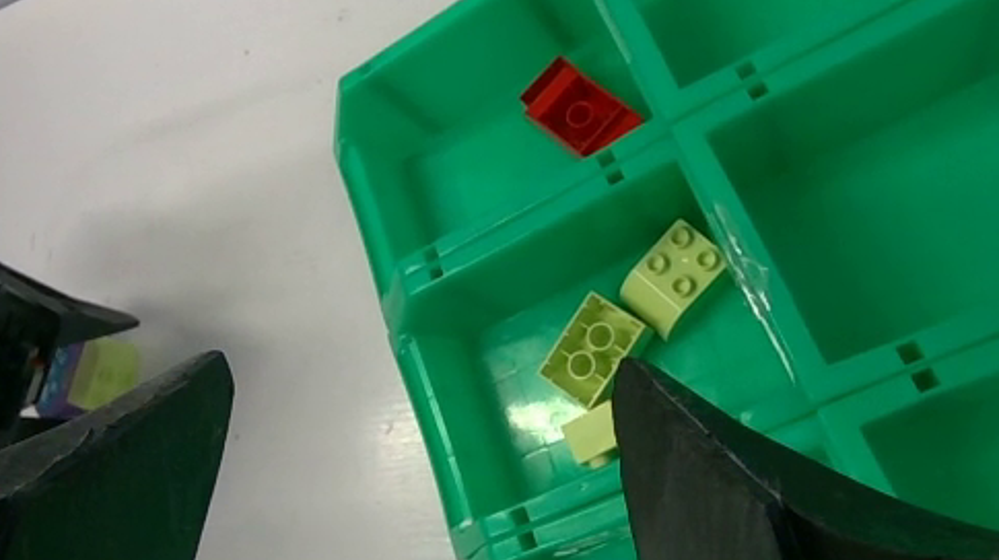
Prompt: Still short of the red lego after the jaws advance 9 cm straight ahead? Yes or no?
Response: Yes.

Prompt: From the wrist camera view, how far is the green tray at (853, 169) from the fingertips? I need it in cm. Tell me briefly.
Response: The gap is 28.5 cm.

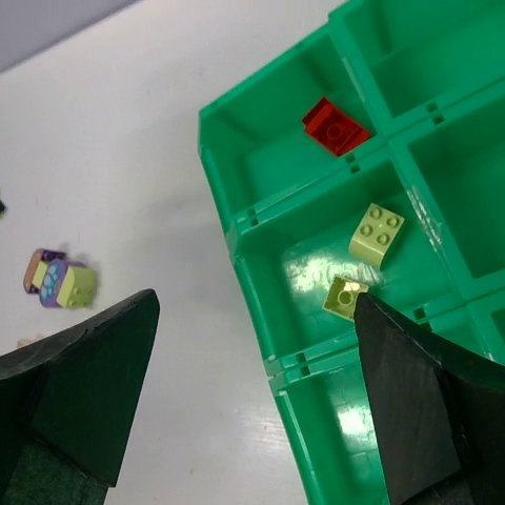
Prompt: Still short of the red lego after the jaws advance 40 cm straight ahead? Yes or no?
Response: No.

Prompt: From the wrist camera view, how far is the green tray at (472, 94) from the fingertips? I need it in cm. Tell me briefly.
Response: The gap is 21.5 cm.

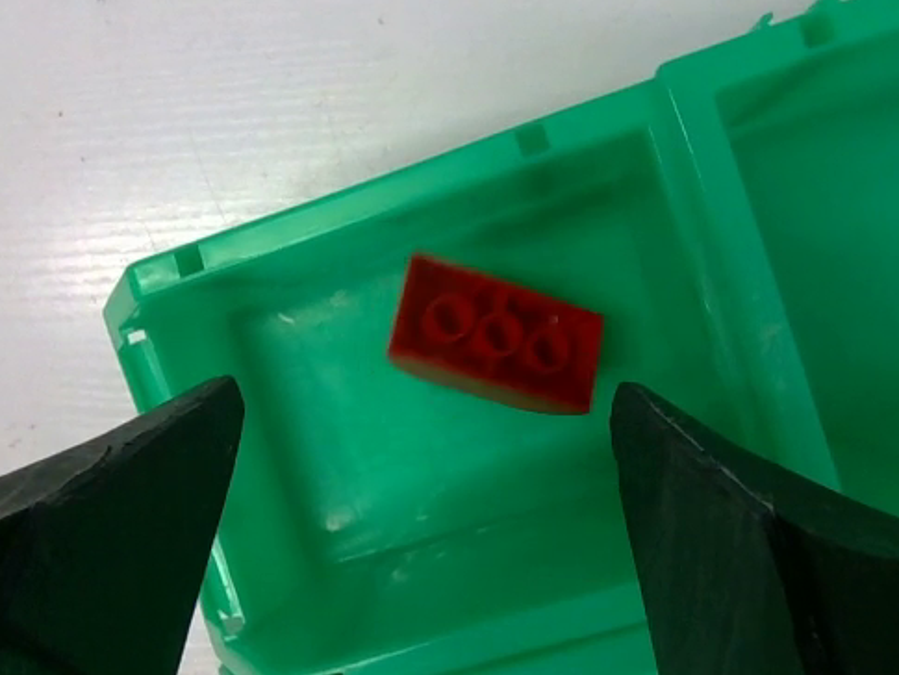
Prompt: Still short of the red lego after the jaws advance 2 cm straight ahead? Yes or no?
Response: Yes.

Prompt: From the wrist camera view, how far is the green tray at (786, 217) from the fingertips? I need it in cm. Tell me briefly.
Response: The gap is 14.8 cm.

